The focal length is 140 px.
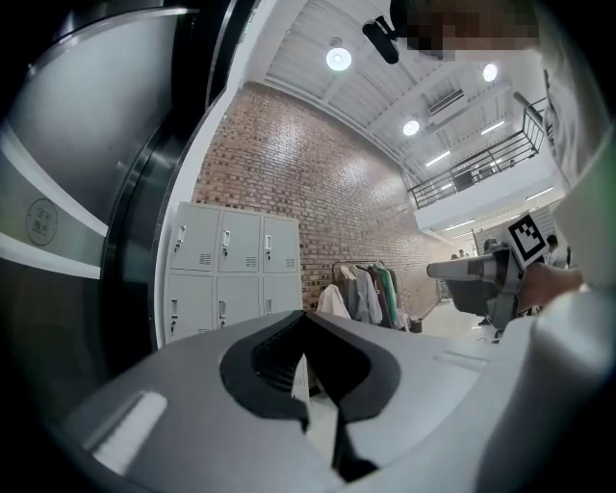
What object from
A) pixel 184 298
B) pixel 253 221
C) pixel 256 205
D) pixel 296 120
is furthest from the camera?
pixel 296 120

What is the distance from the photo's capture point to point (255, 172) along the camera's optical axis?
1.559m

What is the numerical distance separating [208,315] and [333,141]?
3.296 meters

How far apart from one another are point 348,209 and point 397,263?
1591 millimetres

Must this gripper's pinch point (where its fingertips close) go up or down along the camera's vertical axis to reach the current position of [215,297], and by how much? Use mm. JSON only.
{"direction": "down", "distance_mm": 250}

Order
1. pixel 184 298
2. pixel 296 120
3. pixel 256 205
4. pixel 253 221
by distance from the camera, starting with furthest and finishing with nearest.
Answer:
pixel 296 120 > pixel 256 205 > pixel 253 221 > pixel 184 298

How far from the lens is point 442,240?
511.5 cm

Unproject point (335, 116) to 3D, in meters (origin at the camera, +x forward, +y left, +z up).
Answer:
(2.820, -0.611, 3.134)

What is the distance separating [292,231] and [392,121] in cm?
425.5

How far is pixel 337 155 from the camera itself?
245.0 centimetres

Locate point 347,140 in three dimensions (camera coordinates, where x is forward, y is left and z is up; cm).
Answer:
(285.6, -86.6, 243.5)

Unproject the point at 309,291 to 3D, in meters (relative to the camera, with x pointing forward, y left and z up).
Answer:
(1.565, 0.009, -0.505)

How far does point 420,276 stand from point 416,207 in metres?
2.301

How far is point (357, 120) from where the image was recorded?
2.936 metres

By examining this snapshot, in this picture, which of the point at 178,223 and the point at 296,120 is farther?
the point at 296,120

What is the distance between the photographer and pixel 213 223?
33.73 inches

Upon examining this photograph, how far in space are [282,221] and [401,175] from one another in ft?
15.980

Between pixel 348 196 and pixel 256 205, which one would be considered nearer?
pixel 256 205

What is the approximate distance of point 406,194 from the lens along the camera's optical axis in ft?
12.672

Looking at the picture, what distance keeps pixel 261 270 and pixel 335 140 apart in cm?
299.3

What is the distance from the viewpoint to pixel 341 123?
2971 millimetres

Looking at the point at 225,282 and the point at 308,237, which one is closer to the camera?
the point at 225,282

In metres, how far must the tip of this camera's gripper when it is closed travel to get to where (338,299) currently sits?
1.300

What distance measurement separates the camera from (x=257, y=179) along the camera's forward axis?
154.9 cm

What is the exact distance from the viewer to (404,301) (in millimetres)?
2612

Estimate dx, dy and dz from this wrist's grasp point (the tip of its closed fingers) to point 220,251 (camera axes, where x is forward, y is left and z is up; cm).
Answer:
(72.5, 57.4, 1.5)

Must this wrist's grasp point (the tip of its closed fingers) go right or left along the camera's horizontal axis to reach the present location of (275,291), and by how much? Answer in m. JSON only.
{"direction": "left", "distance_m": 0.245}
